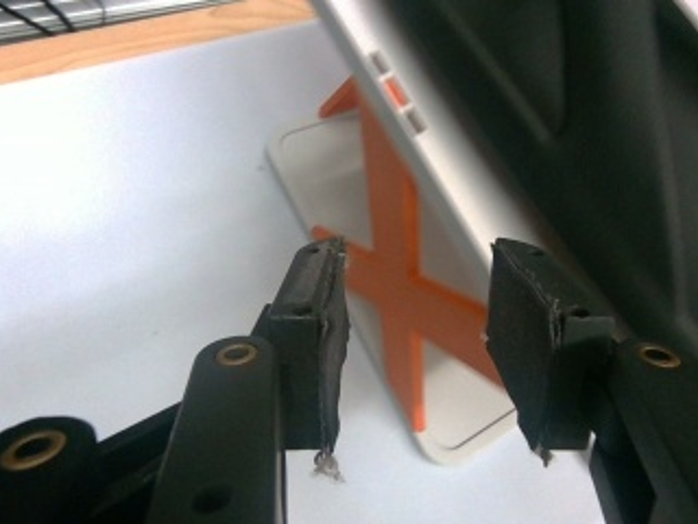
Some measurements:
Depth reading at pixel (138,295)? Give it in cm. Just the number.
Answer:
29.9
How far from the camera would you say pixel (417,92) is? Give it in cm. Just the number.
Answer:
16.6
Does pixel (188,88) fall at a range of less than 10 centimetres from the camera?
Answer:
No.
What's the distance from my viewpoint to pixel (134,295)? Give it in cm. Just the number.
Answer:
29.8
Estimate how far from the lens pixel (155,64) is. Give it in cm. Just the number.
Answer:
35.8
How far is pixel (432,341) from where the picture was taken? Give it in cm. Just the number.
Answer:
22.0
